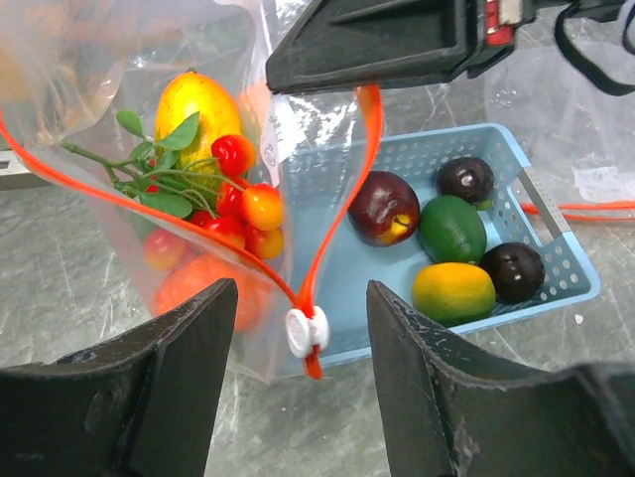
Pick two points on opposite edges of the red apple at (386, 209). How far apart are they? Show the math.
Real size ~ 7.2 cm
Opposite edges: (368, 242), (404, 181)
Apparent size = sqrt((404 - 368)**2 + (242 - 181)**2) = 71 px
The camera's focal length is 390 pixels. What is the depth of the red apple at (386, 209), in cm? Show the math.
Distance = focal length * real size / apparent size = 390 * 7.2 / 71 = 39.5 cm
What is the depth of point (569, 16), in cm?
17.0
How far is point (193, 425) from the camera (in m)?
0.104
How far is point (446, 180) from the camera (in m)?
0.430
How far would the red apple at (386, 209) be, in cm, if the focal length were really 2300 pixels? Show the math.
Distance = focal length * real size / apparent size = 2300 * 7.2 / 71 = 233.2 cm
